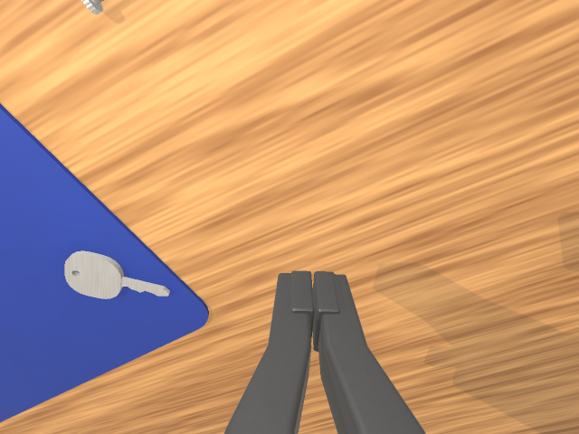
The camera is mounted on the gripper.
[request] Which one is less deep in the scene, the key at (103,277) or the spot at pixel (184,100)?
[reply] The spot at pixel (184,100).
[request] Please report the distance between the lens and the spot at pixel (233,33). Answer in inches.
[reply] 4.6 in.
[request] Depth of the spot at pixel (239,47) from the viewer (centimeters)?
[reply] 11.9 cm.
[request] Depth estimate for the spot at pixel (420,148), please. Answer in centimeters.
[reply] 13.6 cm.
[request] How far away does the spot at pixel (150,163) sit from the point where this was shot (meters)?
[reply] 0.142 m.
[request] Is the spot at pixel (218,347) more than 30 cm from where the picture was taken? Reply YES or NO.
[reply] NO.
